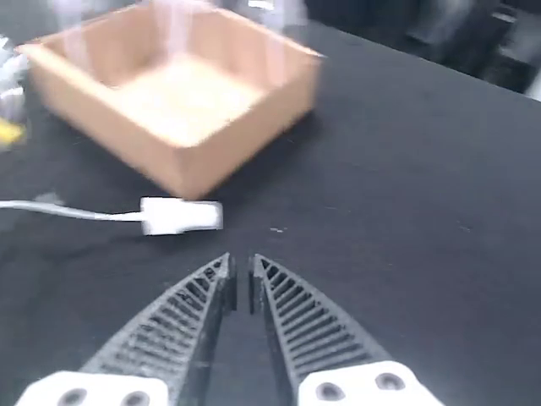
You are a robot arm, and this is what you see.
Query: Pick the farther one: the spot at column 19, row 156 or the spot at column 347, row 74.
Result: the spot at column 347, row 74
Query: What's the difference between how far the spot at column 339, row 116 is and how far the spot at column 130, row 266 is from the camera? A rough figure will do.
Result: 109 millimeters
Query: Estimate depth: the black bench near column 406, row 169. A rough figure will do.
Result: 315 millimeters
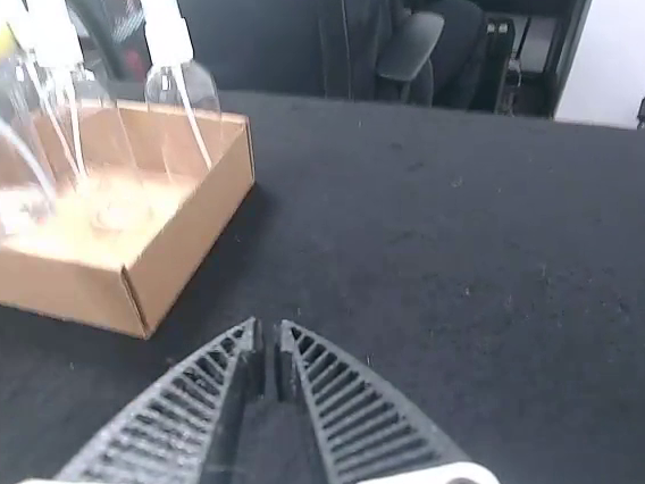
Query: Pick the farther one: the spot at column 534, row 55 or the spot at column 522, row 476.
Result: the spot at column 534, row 55
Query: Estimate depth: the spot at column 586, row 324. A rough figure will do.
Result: 256 millimeters
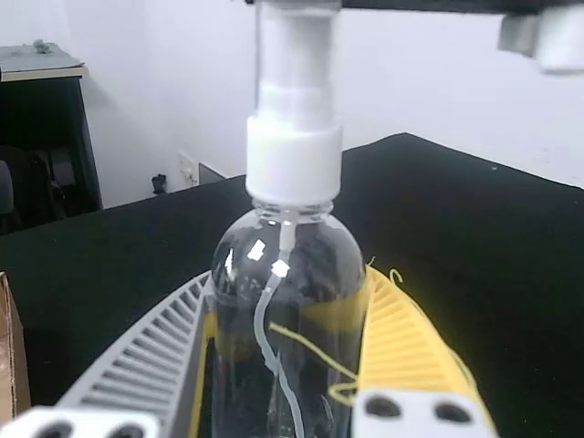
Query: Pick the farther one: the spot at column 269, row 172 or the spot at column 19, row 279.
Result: the spot at column 19, row 279
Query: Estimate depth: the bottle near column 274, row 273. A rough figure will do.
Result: 99 millimeters
